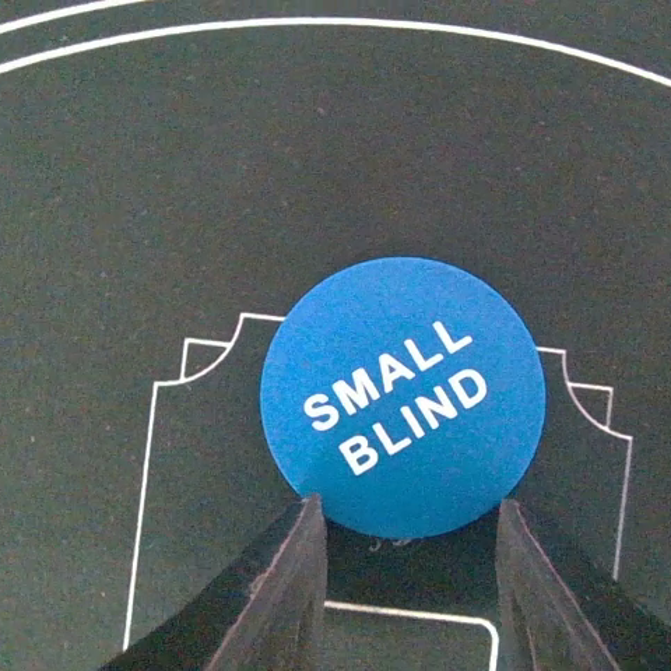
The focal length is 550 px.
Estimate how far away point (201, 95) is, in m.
0.097
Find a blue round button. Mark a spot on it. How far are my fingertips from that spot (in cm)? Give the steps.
Where the fingertips would meet: at (411, 527), depth ≈ 9.6 cm
Blue round button: at (406, 397), depth ≈ 9.1 cm
Forward = object depth − fingertip depth = 9.1 − 9.6 = -0.5 cm
Right of the fingertips ≈ -0.1 cm
Down from the fingertips ≈ -2.3 cm
Straight-line distance = √(forward² + right² + down²) = √((-0.5)² + (-0.1)² + (-2.3)²) = 2.4 cm
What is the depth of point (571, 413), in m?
0.099
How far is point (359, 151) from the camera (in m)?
0.098
